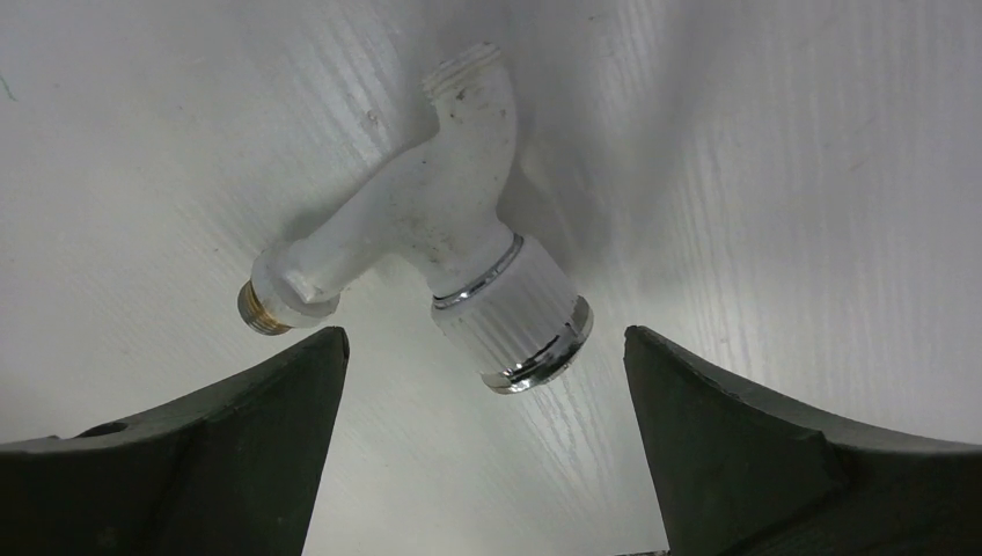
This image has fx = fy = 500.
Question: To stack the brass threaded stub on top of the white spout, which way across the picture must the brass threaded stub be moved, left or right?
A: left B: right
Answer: B: right

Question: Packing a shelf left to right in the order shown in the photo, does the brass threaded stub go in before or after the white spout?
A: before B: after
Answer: A: before

